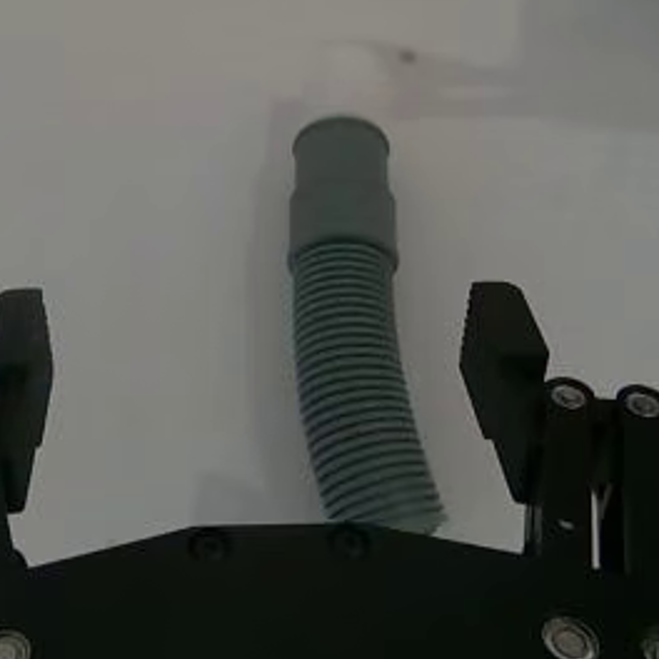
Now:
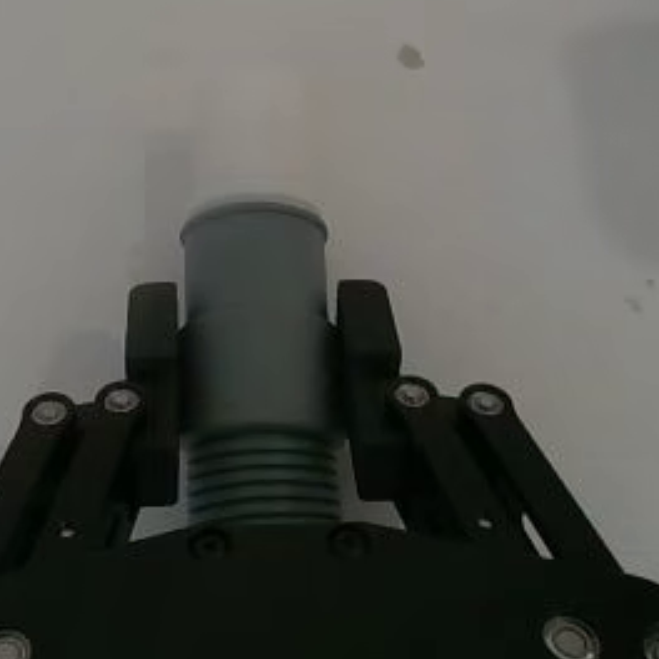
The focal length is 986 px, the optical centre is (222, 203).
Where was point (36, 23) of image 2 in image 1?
[166, 41]
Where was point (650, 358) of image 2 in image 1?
[562, 240]
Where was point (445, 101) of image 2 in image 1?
[433, 90]
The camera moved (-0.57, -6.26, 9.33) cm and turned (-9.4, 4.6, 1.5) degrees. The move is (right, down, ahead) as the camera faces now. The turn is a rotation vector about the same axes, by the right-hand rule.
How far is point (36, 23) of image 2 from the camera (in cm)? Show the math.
Same point in image 1: (166, 41)
Lens distortion: small
With the camera's turn undone = (166, 41) rotated by (9.4, -4.6, -1.5) degrees = (75, -131)
Shift in y = -131 − 23 = -154 px
Pixels from centre = -131 − 203 = -334 px
Depth = (focal length × move down − pixels from centre × move ahead) / shift = (986 × (-6.26) − (-334) × 9.33) / (-154) = (-6172.36 − (-3116.22)) / (-154) = -3056.14 / (-154) = 19.8 cm
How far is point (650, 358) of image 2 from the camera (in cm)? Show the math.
Same point in image 1: (562, 240)
Lens distortion: small
With the camera's turn undone = (562, 240) rotated by (9.4, -4.6, -1.5) degrees = (477, 71)
Shift in y = 71 − 358 = -287 px
Pixels from centre = 71 − 203 = -132 px
Depth = (focal length × move down − pixels from centre × move ahead) / shift = (986 × (-6.26) − (-132) × 9.33) / (-287) = (-6172.36 − (-1231.56)) / (-287) = -4940.8 / (-287) = 17.2 cm
